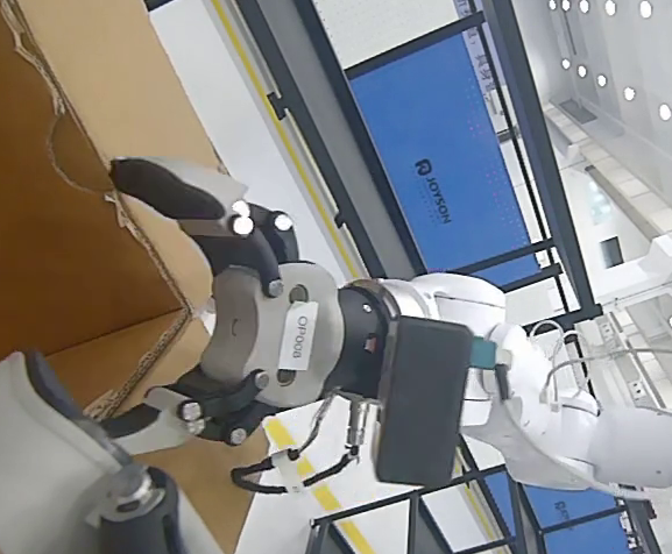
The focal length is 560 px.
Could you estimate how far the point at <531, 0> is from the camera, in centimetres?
About 639.5 cm.
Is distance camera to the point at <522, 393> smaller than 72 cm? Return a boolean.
true
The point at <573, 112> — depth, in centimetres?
Somewhere near 677.4 cm.
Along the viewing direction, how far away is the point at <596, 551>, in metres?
Looks like 3.843 m.
